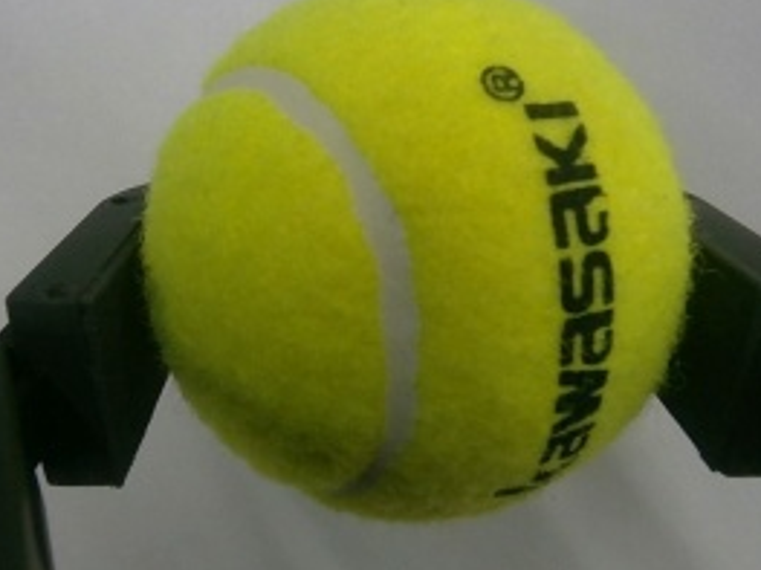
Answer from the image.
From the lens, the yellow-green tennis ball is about six centimetres away.
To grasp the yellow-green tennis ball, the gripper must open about six centimetres.
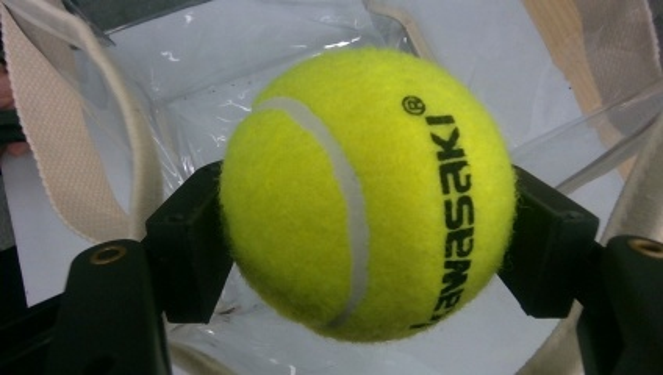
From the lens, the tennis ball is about six centimetres away.
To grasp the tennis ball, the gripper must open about six centimetres.
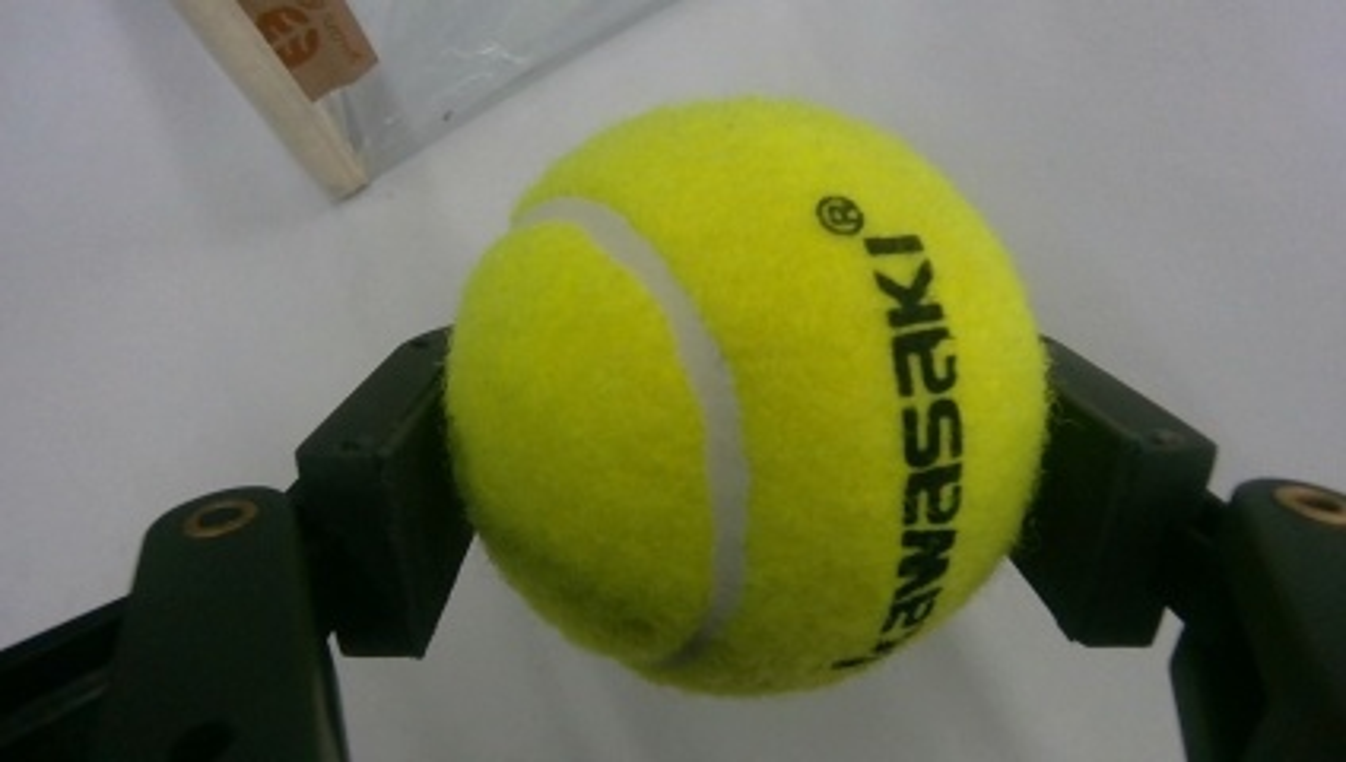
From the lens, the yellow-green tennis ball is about six centimetres away.
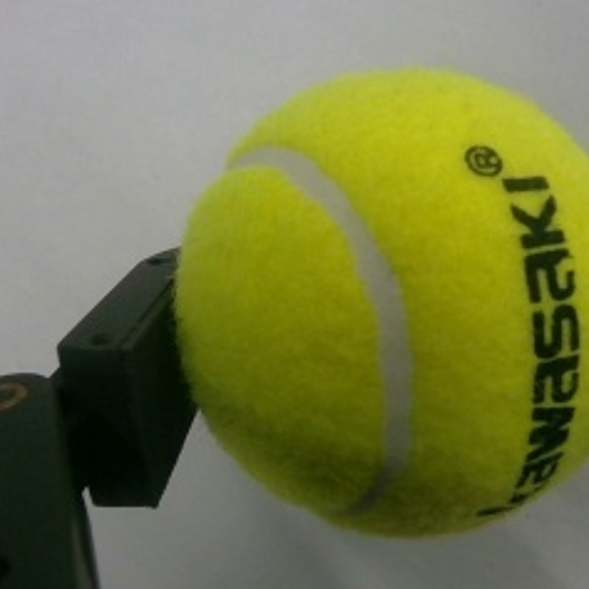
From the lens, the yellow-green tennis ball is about six centimetres away.
